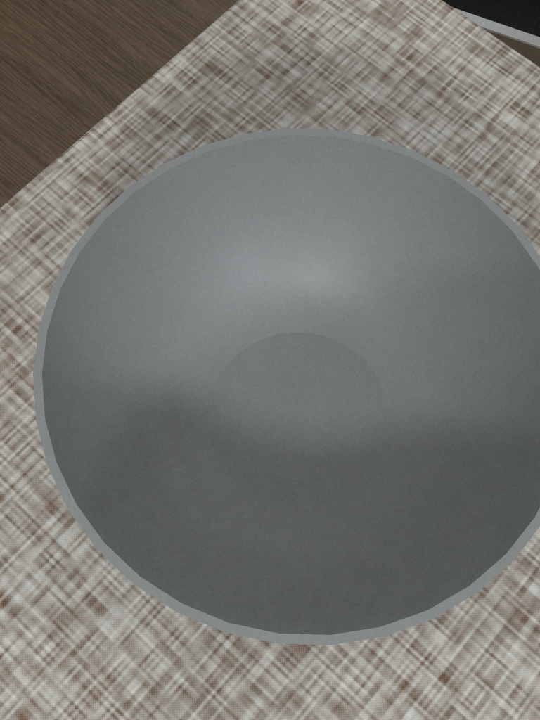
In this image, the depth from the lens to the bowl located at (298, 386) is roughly 37.2 cm.
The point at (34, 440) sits 36.6 cm from the camera.
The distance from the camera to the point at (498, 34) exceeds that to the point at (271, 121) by 37.3 cm.
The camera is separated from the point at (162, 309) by 36.1 cm.
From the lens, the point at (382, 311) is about 37.5 cm away.
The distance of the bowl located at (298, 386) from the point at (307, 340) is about 2.1 cm.
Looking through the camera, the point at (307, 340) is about 37.9 cm away.
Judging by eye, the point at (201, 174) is 33.9 cm from the camera.
